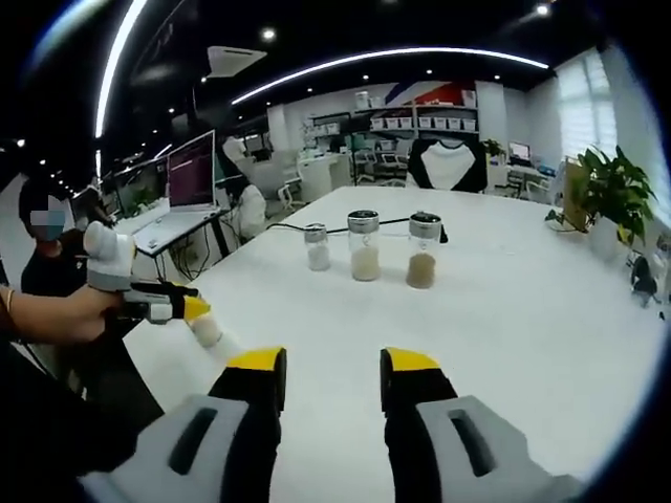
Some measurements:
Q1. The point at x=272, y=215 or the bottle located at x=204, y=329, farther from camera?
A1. The point at x=272, y=215.

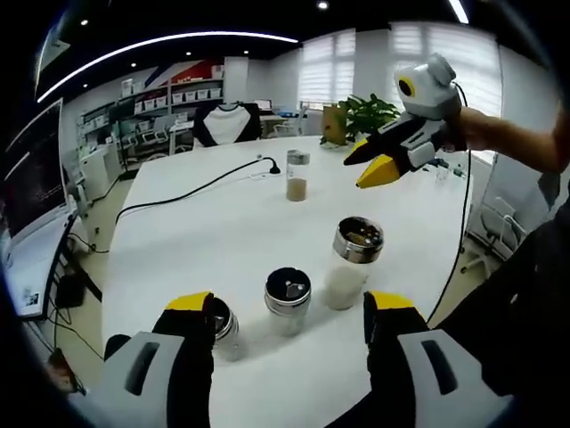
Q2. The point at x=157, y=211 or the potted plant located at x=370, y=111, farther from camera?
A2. The potted plant located at x=370, y=111.

